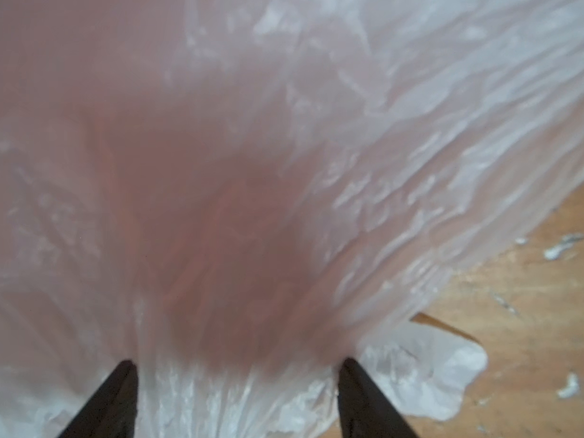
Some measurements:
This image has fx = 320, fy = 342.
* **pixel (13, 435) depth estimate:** 9.5 cm
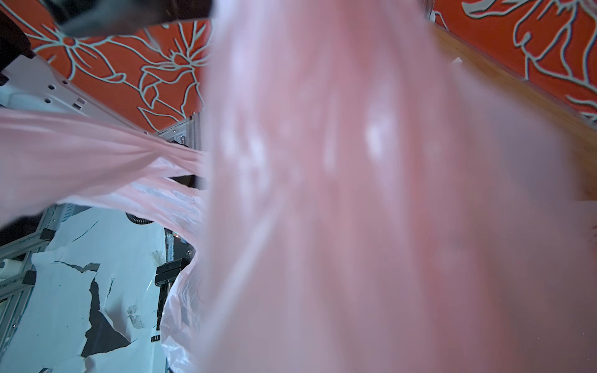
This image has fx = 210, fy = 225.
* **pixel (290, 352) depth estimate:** 24.0 cm
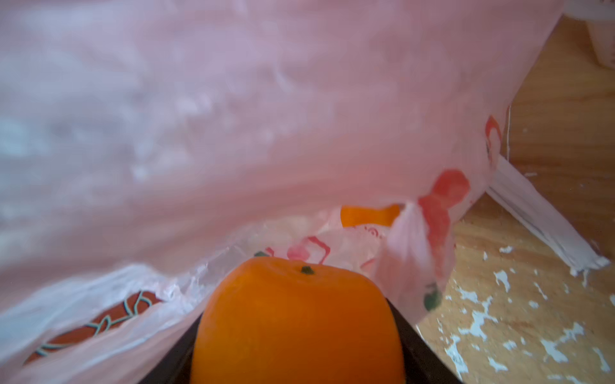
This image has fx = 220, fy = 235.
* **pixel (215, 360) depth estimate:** 6.1 cm
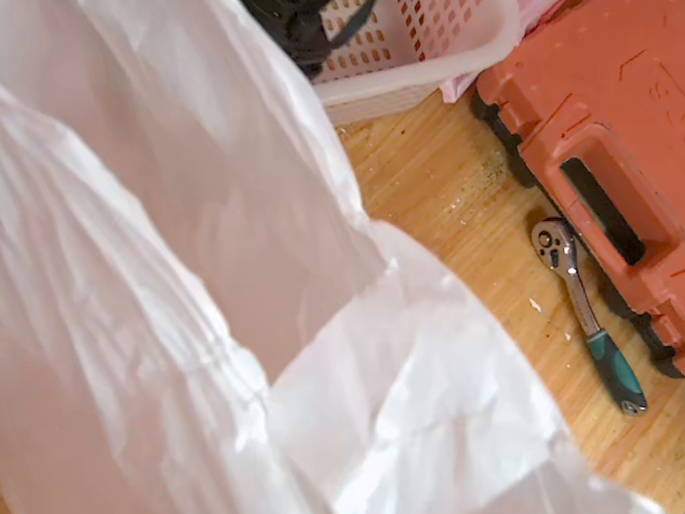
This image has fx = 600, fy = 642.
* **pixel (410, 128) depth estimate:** 49.2 cm
